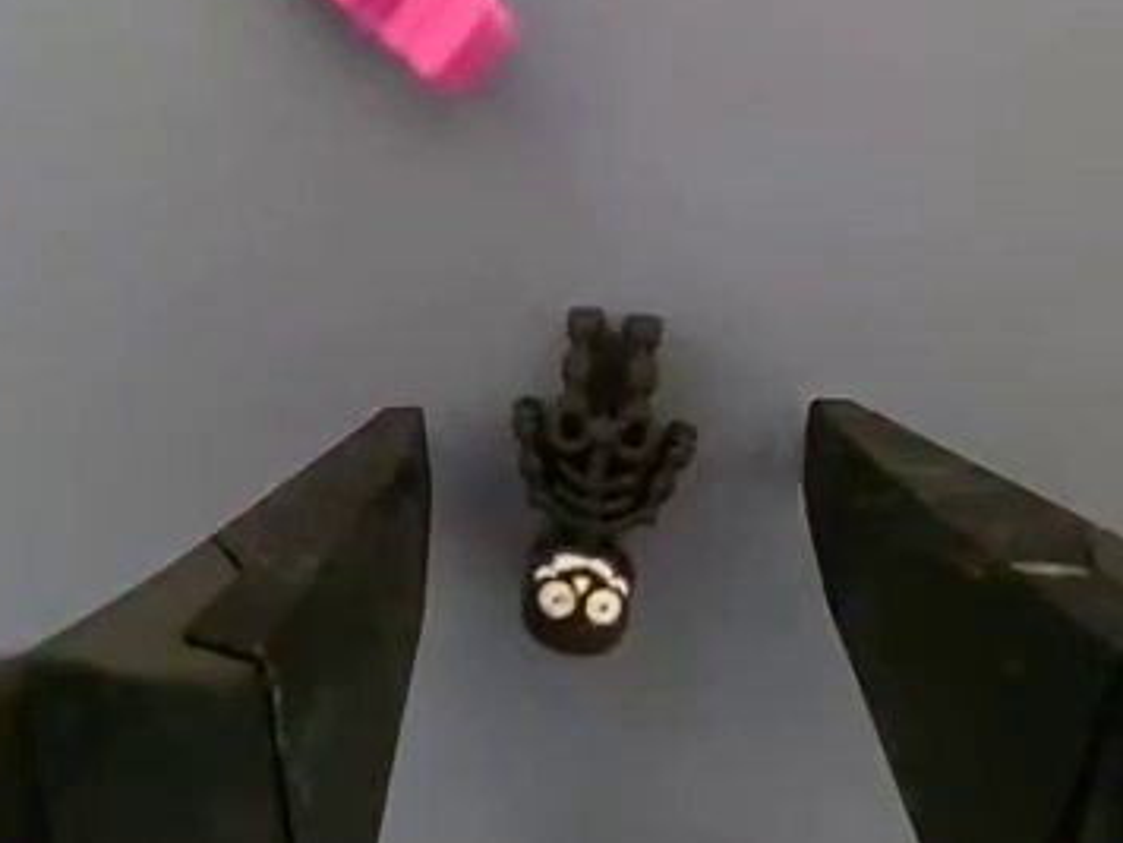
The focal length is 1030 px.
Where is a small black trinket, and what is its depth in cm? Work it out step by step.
Position in the image: (607, 456)
Edges: (605, 314), (605, 651)
Span in the image = 651 - 314 = 337 px
Actual span ≈ 3.4 cm
Depth = focal length * actual span / span in the image = 1030 * 3.4 / 337 = 10.4 cm
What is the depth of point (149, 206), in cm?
11.6
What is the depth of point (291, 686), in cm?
6.1
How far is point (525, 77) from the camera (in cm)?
11.3
